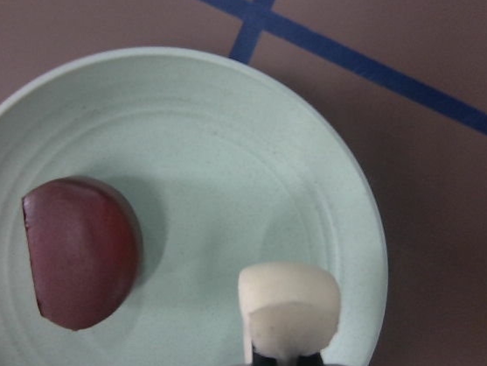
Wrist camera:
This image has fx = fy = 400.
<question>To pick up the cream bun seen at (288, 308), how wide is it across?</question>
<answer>~3.6 cm</answer>
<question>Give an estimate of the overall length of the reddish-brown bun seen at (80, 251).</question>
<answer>~6.5 cm</answer>
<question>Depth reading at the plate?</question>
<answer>~19.5 cm</answer>
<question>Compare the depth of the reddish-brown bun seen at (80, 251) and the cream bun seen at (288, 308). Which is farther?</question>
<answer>The reddish-brown bun</answer>
